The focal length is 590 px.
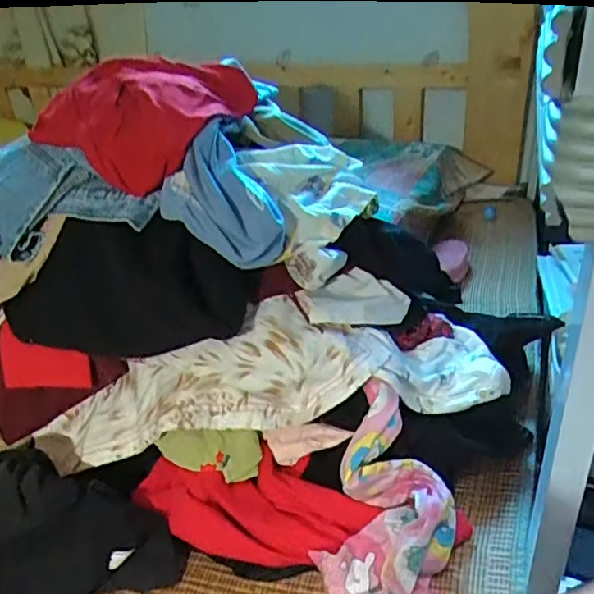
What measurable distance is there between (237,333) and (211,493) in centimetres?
15.5

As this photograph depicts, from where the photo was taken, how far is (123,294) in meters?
0.562

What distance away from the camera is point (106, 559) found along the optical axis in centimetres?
54.9

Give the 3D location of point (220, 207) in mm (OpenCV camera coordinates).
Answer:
(-73, -84, 556)

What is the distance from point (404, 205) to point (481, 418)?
1.449ft

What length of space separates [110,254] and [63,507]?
0.240 metres

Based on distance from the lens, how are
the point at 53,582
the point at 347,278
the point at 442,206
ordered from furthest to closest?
the point at 442,206 > the point at 347,278 > the point at 53,582

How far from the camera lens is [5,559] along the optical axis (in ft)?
1.753

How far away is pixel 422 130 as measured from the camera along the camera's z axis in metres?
1.249

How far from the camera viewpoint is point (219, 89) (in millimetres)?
644

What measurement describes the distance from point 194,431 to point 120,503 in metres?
0.099

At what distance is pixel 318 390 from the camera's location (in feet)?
1.889

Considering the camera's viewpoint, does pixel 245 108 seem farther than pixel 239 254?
Yes

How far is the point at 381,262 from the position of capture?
2.107 feet

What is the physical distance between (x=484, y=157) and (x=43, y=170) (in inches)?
37.08

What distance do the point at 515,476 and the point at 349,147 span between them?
70.9cm

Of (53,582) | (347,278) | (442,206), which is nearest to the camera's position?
(53,582)

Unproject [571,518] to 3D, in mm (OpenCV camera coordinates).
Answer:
(222, 179, 476)

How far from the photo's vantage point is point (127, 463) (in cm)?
61.2

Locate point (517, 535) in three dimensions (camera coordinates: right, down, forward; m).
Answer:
(0.208, 0.225, 0.555)

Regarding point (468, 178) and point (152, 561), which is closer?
point (152, 561)

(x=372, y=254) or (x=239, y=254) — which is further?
(x=372, y=254)

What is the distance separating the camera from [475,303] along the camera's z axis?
913 millimetres
